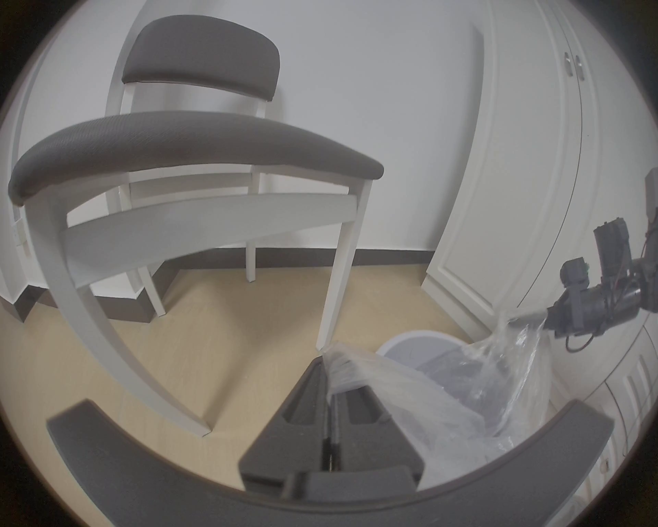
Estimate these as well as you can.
Prompt: Is pixel [293, 375] located more distant from the camera compared to pixel [389, 223]? Answer in JSON.
Response: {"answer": false}

Prompt: Say whether pixel [442, 199] is located less than 110 centimeters from the camera that shot this. Answer in JSON.
Response: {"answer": true}

Prompt: How far would I have to move to get from pixel [389, 223] to pixel [244, 267] in a straight line? Measure in cm. Answer in JSON.
Response: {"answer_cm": 67.8}

Prompt: Report the depth value at pixel [244, 267]. Measure in cm. Answer in JSON.
Response: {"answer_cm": 68.2}

